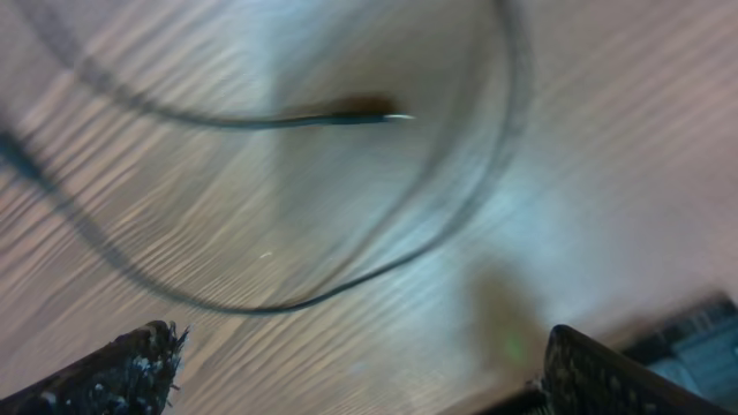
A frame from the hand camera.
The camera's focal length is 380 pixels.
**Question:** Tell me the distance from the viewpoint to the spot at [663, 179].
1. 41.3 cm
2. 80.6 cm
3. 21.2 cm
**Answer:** 3

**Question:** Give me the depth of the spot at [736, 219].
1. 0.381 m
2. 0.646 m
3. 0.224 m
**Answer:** 3

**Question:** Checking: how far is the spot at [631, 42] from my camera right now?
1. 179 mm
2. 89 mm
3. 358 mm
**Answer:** 1

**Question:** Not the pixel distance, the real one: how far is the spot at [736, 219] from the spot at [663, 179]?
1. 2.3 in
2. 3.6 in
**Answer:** 1

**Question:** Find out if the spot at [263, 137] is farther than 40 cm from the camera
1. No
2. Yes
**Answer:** 1

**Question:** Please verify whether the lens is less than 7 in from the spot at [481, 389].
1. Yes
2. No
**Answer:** 2

